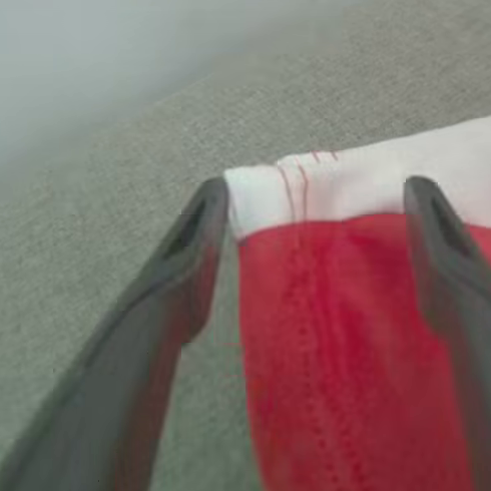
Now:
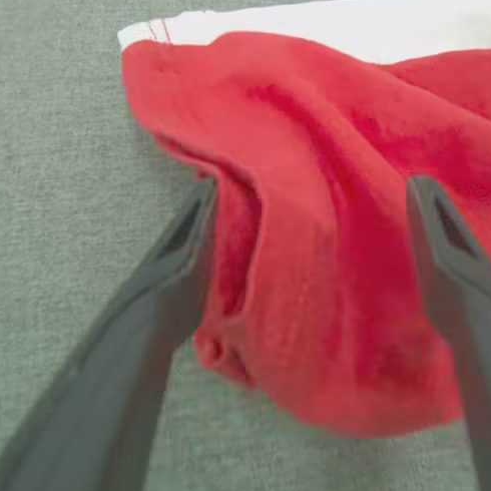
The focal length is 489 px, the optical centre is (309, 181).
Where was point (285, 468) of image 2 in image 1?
out of view
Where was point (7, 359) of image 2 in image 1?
out of view
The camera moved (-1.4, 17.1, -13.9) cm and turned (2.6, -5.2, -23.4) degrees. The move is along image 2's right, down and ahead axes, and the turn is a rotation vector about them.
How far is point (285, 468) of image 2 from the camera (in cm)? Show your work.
Match in image 1: out of view, so can't triangulate
Estimated depth ≈ 11.9 cm
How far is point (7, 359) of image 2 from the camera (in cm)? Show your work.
Match in image 1: out of view, so can't triangulate
Estimated depth ≈ 12.3 cm
